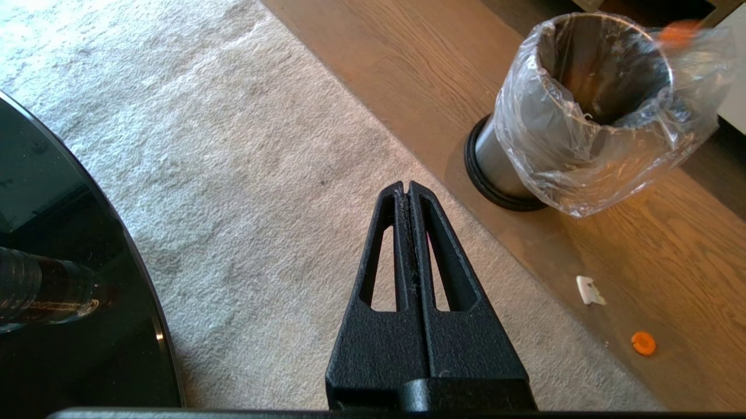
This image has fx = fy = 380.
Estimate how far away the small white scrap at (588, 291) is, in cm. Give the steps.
Actual size ≈ 6.0 cm
Opposite edges: (579, 275), (595, 303)
Size in the image = √((595 − 579)² + (303 − 275)²) = 32 px
Distance = focal length × actual size ÷ size in the image = 380 × 6.0 ÷ 32 = 71.2 cm
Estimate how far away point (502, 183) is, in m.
0.760
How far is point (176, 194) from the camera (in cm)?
77.2
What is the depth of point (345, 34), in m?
0.923
